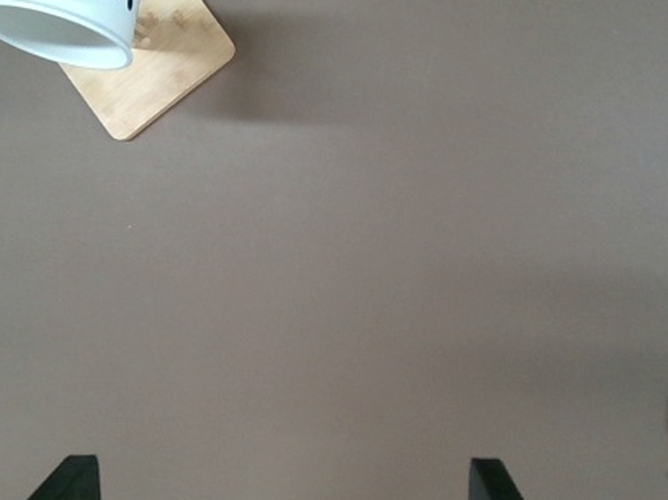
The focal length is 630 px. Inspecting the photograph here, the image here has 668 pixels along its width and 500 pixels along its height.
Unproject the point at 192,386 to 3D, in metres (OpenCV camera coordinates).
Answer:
(-0.155, 0.150, 0.682)

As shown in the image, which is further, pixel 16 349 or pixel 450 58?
pixel 16 349

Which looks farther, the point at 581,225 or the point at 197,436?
the point at 197,436

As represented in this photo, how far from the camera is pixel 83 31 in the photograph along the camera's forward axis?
401 mm

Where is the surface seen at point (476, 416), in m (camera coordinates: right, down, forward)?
(0.151, 0.177, 0.661)

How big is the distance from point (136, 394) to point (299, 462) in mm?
195

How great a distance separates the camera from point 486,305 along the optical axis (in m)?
0.65

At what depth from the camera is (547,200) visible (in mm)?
635

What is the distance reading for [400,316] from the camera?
25.88 inches

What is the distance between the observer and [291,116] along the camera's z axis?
2.121ft

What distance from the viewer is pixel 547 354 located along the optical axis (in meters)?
0.65

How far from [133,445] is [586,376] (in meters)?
0.50

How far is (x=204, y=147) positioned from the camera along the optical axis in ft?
2.15

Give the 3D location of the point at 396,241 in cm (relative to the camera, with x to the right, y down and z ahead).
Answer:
(6.4, -0.9, 65.0)

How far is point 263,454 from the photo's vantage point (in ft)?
2.24

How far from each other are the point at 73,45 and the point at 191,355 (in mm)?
364

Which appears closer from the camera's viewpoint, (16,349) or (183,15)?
(183,15)

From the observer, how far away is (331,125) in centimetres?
64.4

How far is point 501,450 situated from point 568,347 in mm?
131

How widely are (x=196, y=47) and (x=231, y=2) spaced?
5.9 cm

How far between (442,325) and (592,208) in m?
0.19
